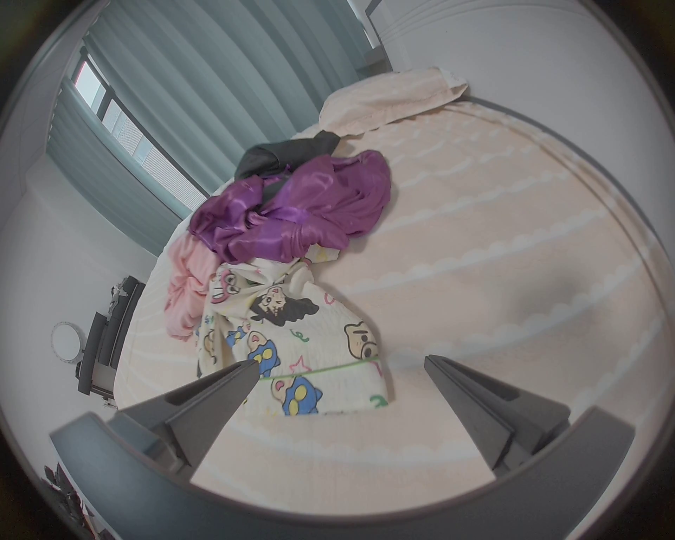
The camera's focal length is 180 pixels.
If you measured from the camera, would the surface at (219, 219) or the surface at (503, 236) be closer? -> The surface at (503, 236).
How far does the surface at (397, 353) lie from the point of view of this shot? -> 14.0 centimetres.
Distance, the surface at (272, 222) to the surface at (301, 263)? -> 5.8 centimetres.
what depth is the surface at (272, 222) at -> 19.4 centimetres.
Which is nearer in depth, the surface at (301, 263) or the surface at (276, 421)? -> The surface at (276, 421).
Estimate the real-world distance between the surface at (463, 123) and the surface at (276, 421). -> 58.0 centimetres.
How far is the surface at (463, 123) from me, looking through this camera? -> 26.8 centimetres.
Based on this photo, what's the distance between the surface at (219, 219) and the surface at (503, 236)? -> 33.9 centimetres.
